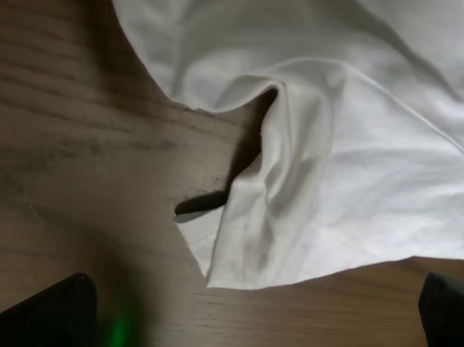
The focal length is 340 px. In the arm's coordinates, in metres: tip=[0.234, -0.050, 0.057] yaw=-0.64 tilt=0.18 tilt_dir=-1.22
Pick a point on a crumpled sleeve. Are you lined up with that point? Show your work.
Crumpled sleeve: at (270, 212)
Where the gripper would land: (226, 162)
Offset right in the image ~ 0.020 m
Offset up in the image ~ -0.021 m
Image right, in the arm's axes = (cos(yaw), sin(yaw)) = (cos(-0.64), sin(-0.64)) = (0.802, -0.597)
Image up, in the arm's axes = (-sin(yaw), cos(yaw)) = (0.597, 0.802)
Move = offset right * image right + offset up * image up = 0.020 * (0.802, -0.597) + (-0.021) * (0.597, 0.802) = (0.004, -0.029) m
Goal = tip + move = (0.234, -0.050) + (0.004, -0.029) = (0.238, -0.079) m
Length of the move = sqrt(0.004**2 + (-0.029)**2) = 0.029 m
Lined up (within 0.02 m)? 0.029 >= 0.02, so no
